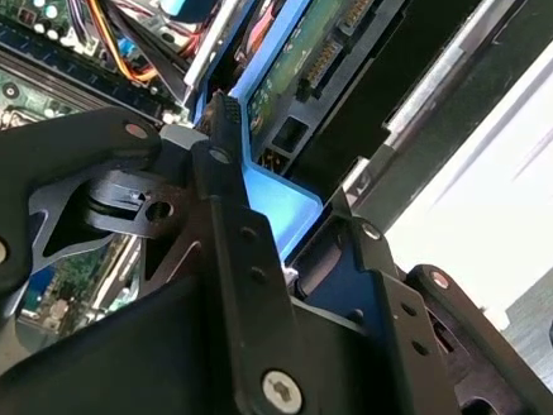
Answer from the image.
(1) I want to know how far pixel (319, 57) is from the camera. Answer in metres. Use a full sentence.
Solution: The estimated depth of pixel (319, 57) from the camera is 0.127 m.
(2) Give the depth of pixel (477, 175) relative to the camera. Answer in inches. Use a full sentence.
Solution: Pixel (477, 175) sits 16.3 in from the camera.
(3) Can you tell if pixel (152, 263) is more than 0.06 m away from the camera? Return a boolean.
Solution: true
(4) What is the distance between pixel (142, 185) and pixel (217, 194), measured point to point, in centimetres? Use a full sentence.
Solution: The distance separating pixel (142, 185) and pixel (217, 194) is roughly 1.6 cm.
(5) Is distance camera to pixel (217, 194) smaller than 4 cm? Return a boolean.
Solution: false
